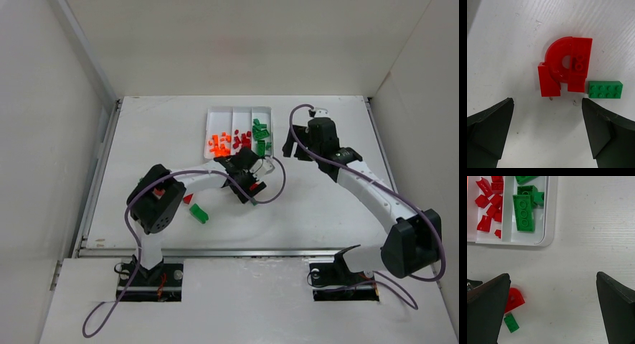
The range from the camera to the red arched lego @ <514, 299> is thirty-two centimetres.
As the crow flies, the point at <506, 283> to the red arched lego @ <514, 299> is nineteen centimetres.
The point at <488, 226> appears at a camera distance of thirty-five centimetres.
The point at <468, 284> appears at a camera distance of twenty-nine centimetres.
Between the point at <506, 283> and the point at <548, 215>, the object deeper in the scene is the point at <548, 215>.
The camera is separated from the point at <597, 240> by twenty-nine centimetres.
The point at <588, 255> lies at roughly thirty centimetres from the camera.
